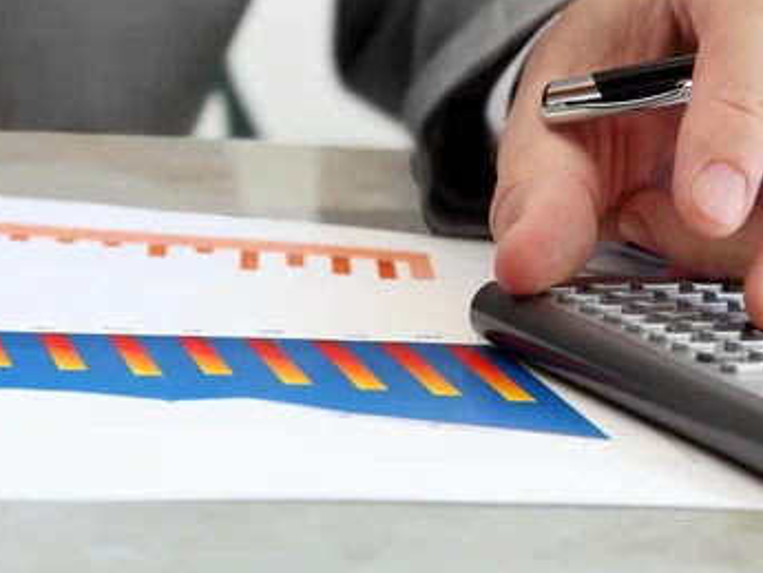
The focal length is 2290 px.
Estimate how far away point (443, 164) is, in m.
0.665
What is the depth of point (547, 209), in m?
0.537
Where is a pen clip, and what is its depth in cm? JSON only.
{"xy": [615, 107], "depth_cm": 55.4}
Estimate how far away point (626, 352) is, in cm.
46.3
